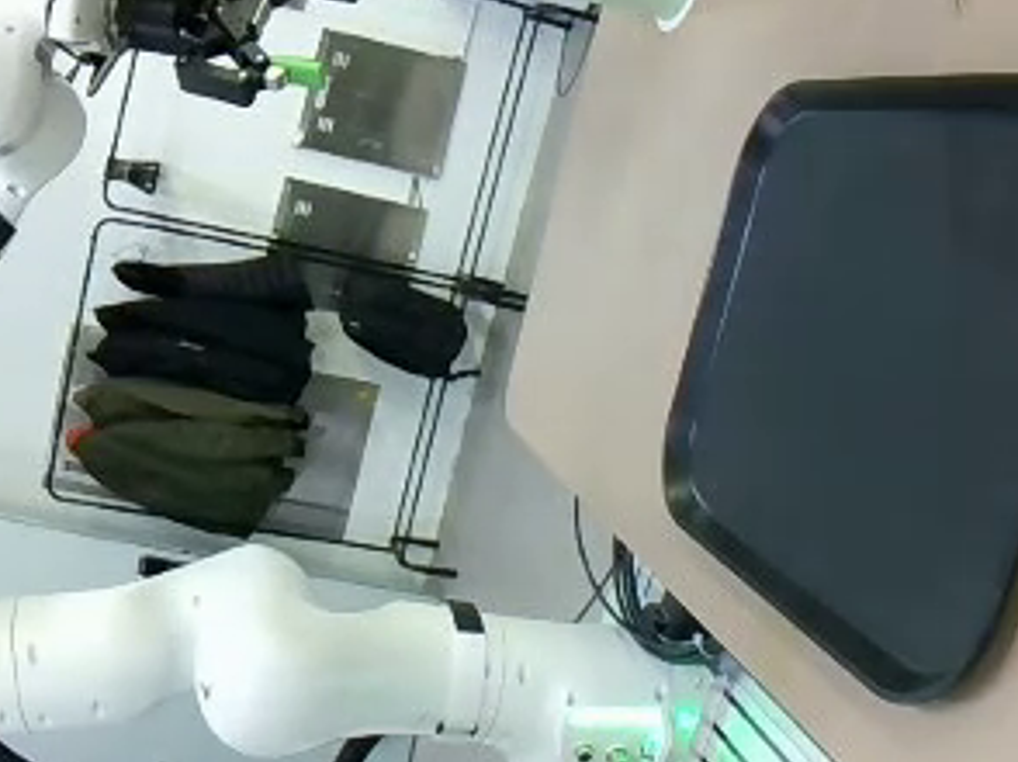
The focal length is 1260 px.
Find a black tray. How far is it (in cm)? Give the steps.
Pixel: (915, 258)
Opposite edges: (810, 633), (964, 79)
Size in pixels = √((964 - 810)² + (633 - 79)²) = 575 px
Actual size ≈ 26.4 cm
Distance = focal length · actual size / size in pixels = 1260 · 26.4 / 575 = 57.9 cm
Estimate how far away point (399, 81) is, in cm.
428.3
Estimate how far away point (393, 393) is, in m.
4.47
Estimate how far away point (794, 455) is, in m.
0.64
